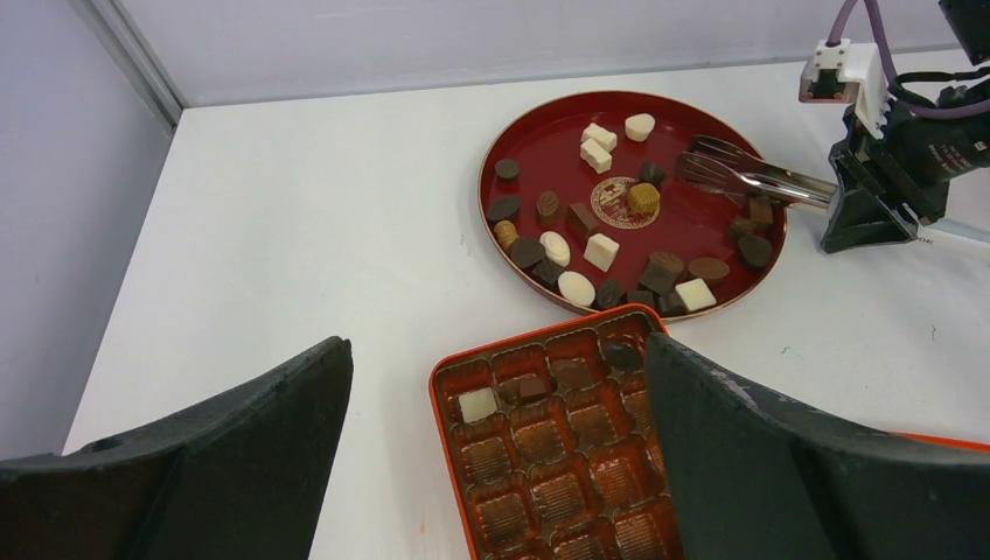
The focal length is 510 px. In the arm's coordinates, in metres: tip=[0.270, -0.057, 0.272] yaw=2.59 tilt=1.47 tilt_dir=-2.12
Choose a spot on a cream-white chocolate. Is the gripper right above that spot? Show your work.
Cream-white chocolate: pixel (551, 239)
Where the gripper would land: (507, 503)
Error right in the picture: about 0.046 m
Error up in the picture: about 0.234 m
Picture right, in the arm's axes = (cos(yaw), sin(yaw)) = (cos(2.59), sin(2.59)) = (-0.852, 0.524)
Picture up, in the arm's axes = (-sin(yaw), cos(yaw)) = (-0.524, -0.852)
Move = error right * picture right + error up * picture up = 0.046 * (-0.852, 0.524) + 0.234 * (-0.524, -0.852) = (-0.162, -0.175) m
New position = tip + move = (0.270, -0.057) + (-0.162, -0.175) = (0.108, -0.232) m
Length of the move = sqrt((-0.162)^2 + (-0.175)^2) = 0.238 m
Lined up (within 0.02 m)? 0.238 >= 0.02, so no
